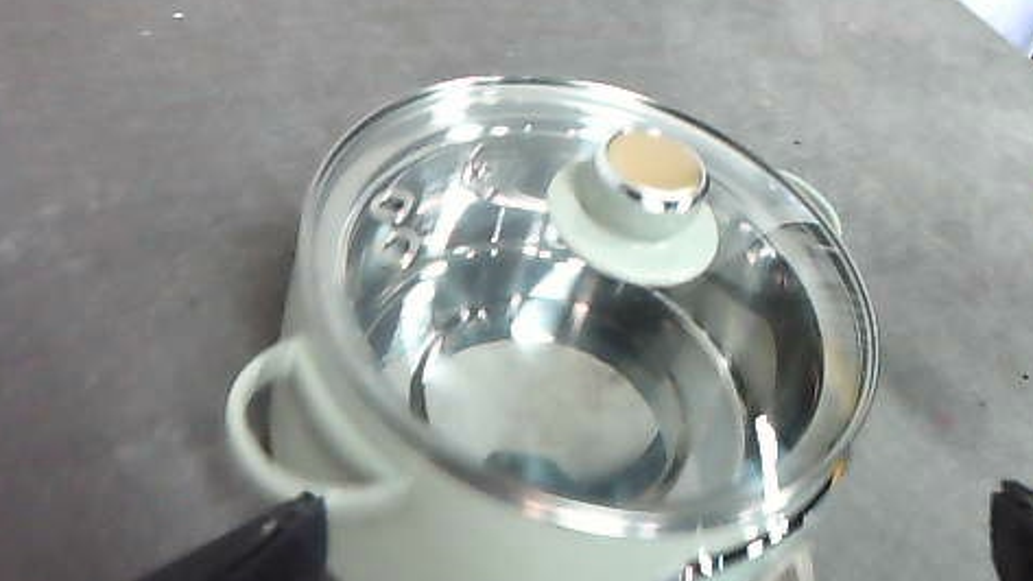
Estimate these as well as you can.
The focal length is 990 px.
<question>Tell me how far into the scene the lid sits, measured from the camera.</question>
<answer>51.8 centimeters.</answer>
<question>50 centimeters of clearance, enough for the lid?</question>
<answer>Yes.</answer>
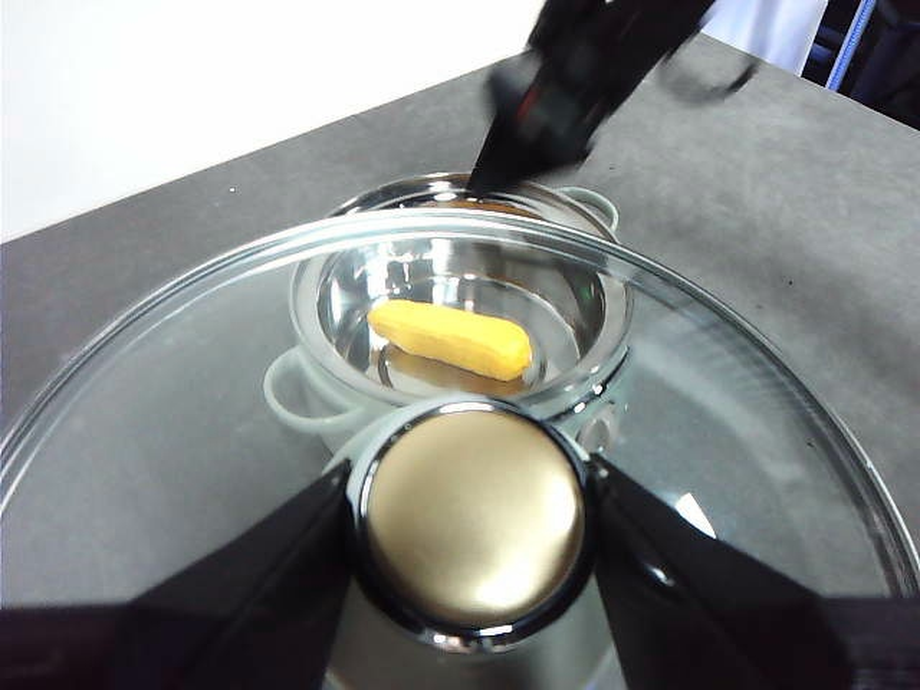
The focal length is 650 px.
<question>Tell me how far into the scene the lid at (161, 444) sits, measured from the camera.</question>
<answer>52.0 centimeters.</answer>
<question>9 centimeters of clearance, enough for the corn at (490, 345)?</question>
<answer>Yes.</answer>
